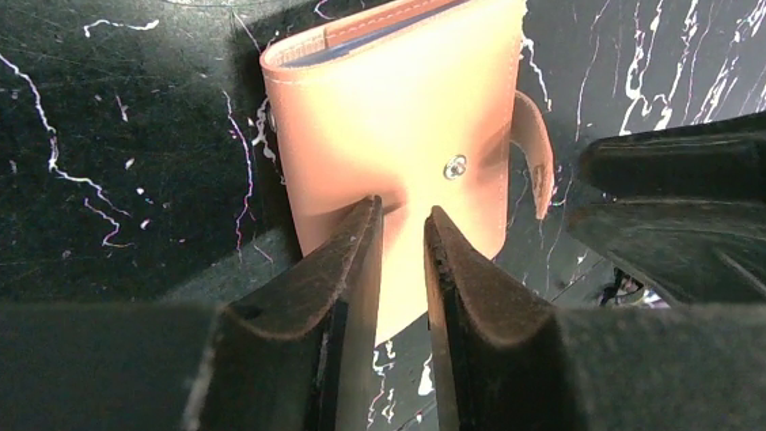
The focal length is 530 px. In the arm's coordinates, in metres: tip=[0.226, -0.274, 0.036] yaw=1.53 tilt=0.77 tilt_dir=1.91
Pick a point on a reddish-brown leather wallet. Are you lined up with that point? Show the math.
Reddish-brown leather wallet: at (397, 104)
Going straight down, the gripper lands at: (395, 209)
Gap right in the image ≈ 0.001 m
Gap up in the image ≈ 0.035 m
Image right, in the arm's axes = (cos(yaw), sin(yaw)) = (cos(1.53), sin(1.53)) = (0.041, 0.999)
Image up, in the arm's axes = (-sin(yaw), cos(yaw)) = (-0.999, 0.041)
Move = gap right · image right + gap up · image up = 0.001 · (0.041, 0.999) + 0.035 · (-0.999, 0.041) = (-0.035, 0.002) m
New position = tip + move = (0.226, -0.274) + (-0.035, 0.002) = (0.191, -0.272) m
Length of the move = √((-0.035)² + 0.002²) = 0.035 m
Lined up (within 0.02 m)? 0.035 ≥ 0.02, so no
